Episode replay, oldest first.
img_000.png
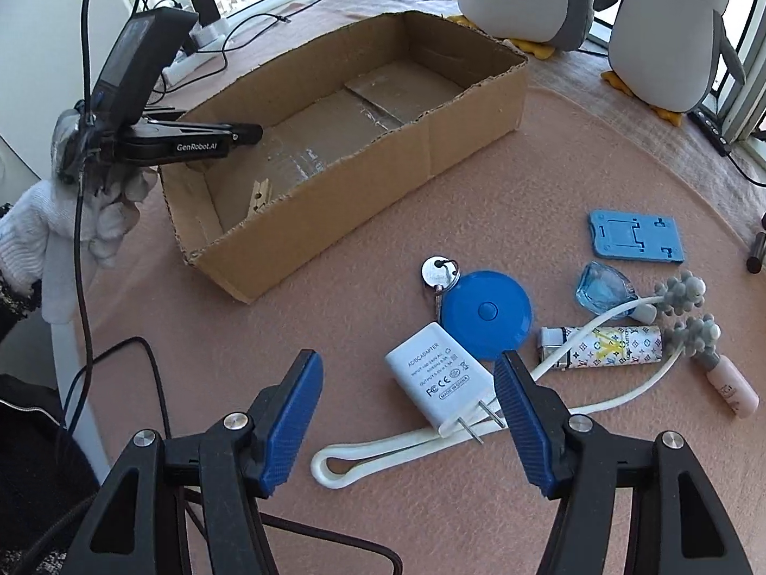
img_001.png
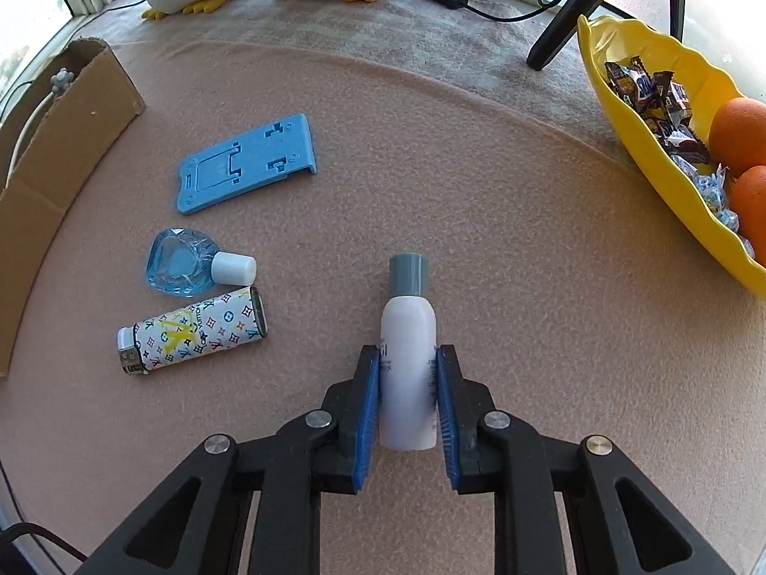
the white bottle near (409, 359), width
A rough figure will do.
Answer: 20 mm.
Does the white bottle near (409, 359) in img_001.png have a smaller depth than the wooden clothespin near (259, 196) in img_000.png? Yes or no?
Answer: Yes.
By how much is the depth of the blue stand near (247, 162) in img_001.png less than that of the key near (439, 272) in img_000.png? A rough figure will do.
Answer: 50 mm.
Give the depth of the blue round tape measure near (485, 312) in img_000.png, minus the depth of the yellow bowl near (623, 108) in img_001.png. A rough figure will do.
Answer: 55 mm.
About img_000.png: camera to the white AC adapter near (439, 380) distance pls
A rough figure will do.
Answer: 147 mm.
